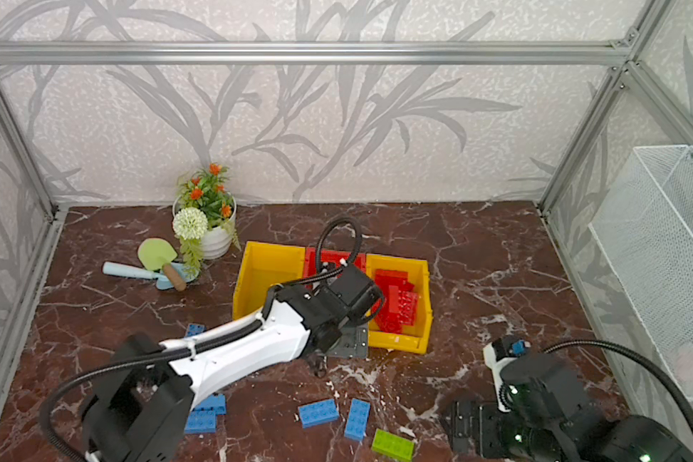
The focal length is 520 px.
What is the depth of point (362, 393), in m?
0.937
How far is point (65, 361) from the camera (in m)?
0.978
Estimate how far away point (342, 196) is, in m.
1.259
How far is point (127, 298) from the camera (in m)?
1.072
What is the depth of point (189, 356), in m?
0.520
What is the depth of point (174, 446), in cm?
51.3
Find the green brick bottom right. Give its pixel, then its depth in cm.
(387, 442), 86.6 cm
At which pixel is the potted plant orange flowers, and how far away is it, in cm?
(204, 217), 101.1 cm
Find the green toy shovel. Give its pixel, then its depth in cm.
(154, 254), 113.6 cm
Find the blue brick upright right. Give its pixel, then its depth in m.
(355, 428), 0.881 m
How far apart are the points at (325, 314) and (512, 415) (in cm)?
25.3
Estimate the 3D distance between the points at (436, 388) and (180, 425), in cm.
59.2
